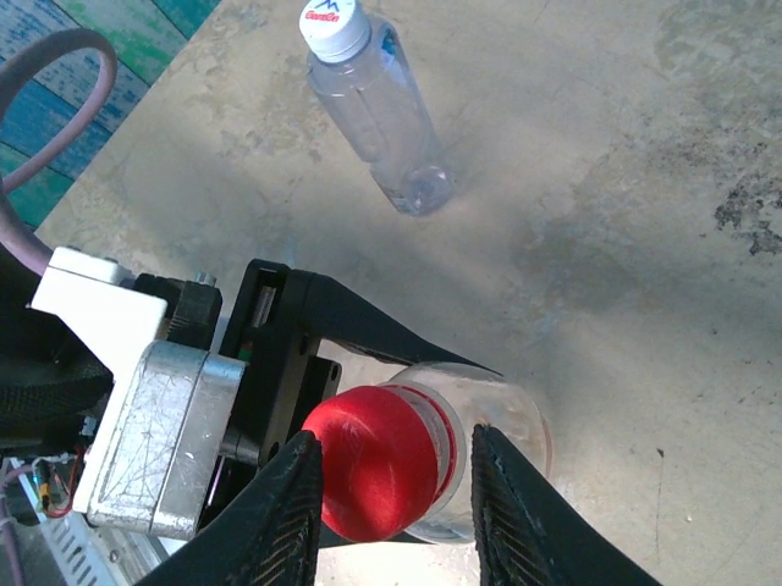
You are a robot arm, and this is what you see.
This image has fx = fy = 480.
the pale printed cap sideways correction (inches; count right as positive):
-1.3
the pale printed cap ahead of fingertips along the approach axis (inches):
7.6
